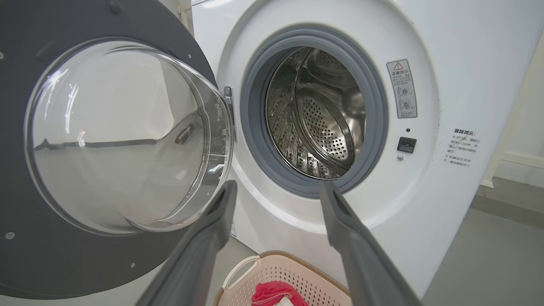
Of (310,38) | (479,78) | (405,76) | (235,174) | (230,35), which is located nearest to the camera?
(479,78)

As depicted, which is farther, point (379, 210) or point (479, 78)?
point (379, 210)

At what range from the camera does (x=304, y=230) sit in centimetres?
48.5

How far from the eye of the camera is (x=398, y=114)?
1.022 feet

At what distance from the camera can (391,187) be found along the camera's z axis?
1.149 ft

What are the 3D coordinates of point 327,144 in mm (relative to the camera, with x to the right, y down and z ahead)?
(214, -30, 774)

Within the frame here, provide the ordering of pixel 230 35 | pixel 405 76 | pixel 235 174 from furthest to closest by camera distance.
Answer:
pixel 235 174, pixel 230 35, pixel 405 76

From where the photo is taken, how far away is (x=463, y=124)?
25.1 centimetres

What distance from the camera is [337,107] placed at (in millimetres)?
711

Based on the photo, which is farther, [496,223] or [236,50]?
[496,223]

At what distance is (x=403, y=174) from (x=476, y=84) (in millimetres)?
154

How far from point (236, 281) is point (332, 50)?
0.505 meters

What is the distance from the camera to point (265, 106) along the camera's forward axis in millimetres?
553

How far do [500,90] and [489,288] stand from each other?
26.39 inches

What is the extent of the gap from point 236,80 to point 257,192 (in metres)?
0.297

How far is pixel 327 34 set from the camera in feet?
1.096

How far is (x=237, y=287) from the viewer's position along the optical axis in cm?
46.3

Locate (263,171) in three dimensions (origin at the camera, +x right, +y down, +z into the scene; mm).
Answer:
(-17, 52, 550)

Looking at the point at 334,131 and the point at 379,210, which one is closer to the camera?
the point at 379,210

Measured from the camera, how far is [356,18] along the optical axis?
0.990ft

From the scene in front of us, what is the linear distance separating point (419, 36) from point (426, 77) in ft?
0.175

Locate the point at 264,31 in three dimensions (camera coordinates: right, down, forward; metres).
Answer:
(-0.009, -0.239, 0.406)

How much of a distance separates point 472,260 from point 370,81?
744 mm
